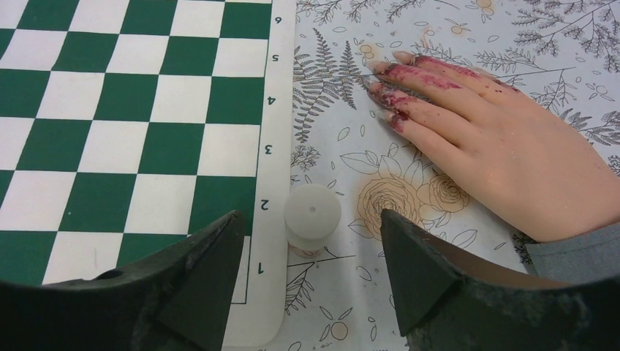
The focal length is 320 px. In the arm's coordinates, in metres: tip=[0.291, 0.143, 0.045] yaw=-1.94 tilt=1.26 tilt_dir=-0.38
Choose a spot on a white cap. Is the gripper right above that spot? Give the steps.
White cap: at (313, 211)
Where the gripper would land: (311, 217)
Offset right in the image ≈ 0.001 m
Offset up in the image ≈ -0.004 m
Image right, in the arm's axes = (cos(yaw), sin(yaw)) = (cos(-1.94), sin(-1.94)) = (-0.361, -0.933)
Image up, in the arm's axes = (-sin(yaw), cos(yaw)) = (0.933, -0.361)
Move = offset right × image right + offset up × image up = 0.001 × (-0.361, -0.933) + (-0.004) × (0.933, -0.361) = (-0.004, 0.001) m
New position = tip + move = (0.291, 0.143) + (-0.004, 0.001) = (0.287, 0.144) m
Length of the move = √((-0.004)² + 0.001²) = 0.004 m
Lined up (within 0.02 m)? 0.004 < 0.02, so yes
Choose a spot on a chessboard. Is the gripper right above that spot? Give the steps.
Chessboard: at (147, 82)
Where the gripper would land: (311, 217)
Offset right in the image ≈ -0.115 m
Offset up in the image ≈ 0.106 m
Image right, in the arm's axes = (cos(yaw), sin(yaw)) = (cos(-1.94), sin(-1.94)) = (-0.361, -0.933)
Image up, in the arm's axes = (-sin(yaw), cos(yaw)) = (0.933, -0.361)
Move = offset right × image right + offset up × image up = -0.115 × (-0.361, -0.933) + 0.106 × (0.933, -0.361) = (0.140, 0.069) m
New position = tip + move = (0.291, 0.143) + (0.140, 0.069) = (0.431, 0.212) m
Length of the move = √(0.140² + 0.069²) = 0.156 m
Lined up (within 0.02 m)? 0.156 ≥ 0.02, so no
